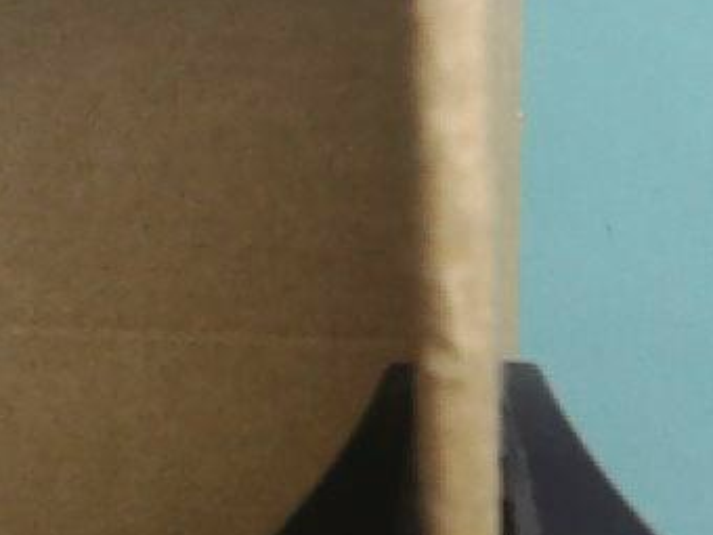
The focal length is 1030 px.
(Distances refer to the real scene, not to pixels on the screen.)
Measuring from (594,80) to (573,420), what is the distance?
0.526ft

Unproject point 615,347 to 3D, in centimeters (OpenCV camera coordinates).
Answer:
(11.3, 3.5, 44.8)

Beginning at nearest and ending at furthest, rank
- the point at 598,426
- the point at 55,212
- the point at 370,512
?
the point at 370,512, the point at 55,212, the point at 598,426

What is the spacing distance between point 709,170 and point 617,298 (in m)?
0.076

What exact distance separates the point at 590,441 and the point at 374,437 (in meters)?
0.355

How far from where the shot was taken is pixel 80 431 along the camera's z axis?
0.188 m

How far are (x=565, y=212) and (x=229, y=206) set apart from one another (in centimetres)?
31.3

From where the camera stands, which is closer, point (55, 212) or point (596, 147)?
point (55, 212)

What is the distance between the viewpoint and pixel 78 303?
0.184 m

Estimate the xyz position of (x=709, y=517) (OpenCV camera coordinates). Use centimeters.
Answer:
(14.4, 10.1, 42.5)

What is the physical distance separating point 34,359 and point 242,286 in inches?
1.52

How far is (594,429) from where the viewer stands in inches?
17.29

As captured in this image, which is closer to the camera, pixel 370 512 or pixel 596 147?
pixel 370 512

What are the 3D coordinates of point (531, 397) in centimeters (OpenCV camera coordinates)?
(1.8, 1.4, 11.0)

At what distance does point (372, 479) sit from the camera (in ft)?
0.307

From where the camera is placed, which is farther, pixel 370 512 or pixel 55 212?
pixel 55 212

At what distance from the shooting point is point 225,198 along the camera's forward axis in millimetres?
177

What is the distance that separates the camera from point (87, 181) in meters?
0.180

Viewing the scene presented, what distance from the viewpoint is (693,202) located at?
463 millimetres

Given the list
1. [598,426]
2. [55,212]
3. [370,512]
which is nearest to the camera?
[370,512]

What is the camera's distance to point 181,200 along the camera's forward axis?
178 mm

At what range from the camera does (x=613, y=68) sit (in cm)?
48.3
